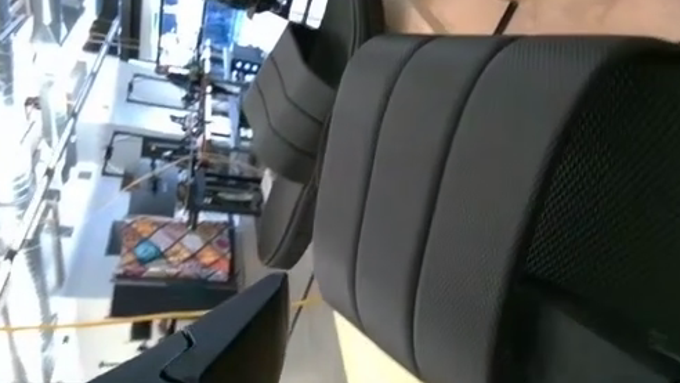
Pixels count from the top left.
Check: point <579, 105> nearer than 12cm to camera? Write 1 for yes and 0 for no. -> 1
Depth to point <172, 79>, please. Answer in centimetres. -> 475.4
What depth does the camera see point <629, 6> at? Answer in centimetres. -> 28.9
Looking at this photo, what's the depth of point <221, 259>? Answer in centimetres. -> 585.8
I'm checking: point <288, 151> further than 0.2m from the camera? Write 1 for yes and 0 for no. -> 1
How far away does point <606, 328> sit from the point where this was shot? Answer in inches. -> 2.8
